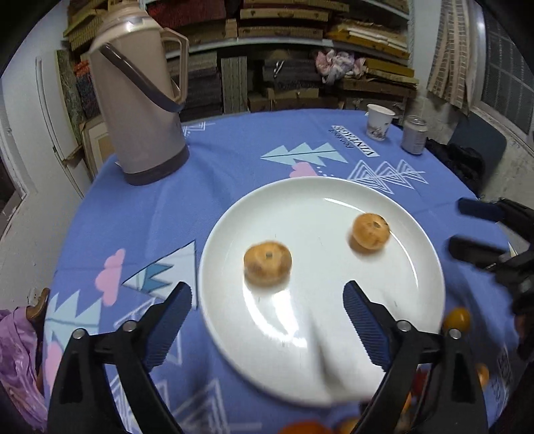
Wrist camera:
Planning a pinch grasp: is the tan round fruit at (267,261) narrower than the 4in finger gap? yes
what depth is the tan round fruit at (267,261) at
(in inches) 7.1in
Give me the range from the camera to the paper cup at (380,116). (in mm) 388mm
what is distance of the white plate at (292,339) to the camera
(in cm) 16.1cm
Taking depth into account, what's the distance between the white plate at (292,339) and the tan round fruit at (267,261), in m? 0.075m
